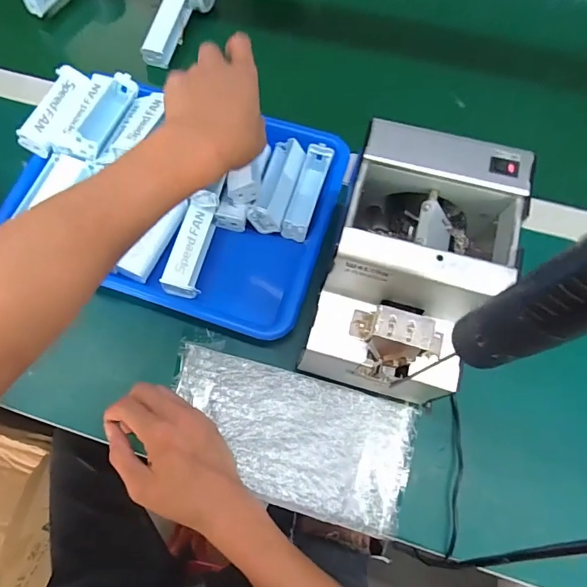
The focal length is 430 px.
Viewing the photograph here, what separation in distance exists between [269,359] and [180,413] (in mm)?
113

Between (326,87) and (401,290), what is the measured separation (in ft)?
1.72

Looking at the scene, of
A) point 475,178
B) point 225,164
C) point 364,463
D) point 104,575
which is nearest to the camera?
point 225,164

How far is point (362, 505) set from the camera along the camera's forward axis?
385 mm

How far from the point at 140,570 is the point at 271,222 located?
47.1 centimetres

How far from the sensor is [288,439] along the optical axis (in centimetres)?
39.7

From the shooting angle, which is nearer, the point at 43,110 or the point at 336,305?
the point at 336,305

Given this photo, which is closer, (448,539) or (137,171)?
(137,171)

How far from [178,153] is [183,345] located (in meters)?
0.20

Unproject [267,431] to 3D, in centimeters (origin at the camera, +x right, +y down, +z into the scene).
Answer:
(-2.6, 13.1, 39.7)

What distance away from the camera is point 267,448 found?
1.291ft

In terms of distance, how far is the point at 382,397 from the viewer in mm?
430

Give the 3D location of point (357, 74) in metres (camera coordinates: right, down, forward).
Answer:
(0.094, -0.346, 0.757)

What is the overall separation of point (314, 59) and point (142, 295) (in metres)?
0.55

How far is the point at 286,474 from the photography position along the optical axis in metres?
0.38

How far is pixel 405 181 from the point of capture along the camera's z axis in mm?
366

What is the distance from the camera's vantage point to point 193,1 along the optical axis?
22.94 inches

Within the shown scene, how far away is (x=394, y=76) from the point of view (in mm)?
739

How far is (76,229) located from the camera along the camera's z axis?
0.796 ft

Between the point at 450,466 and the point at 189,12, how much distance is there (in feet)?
2.03

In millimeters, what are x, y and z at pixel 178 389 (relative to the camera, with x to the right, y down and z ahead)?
(-114, 95, 409)

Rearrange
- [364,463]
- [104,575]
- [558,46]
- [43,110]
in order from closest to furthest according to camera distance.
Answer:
[364,463] < [43,110] < [104,575] < [558,46]

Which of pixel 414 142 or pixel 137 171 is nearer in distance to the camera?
pixel 137 171
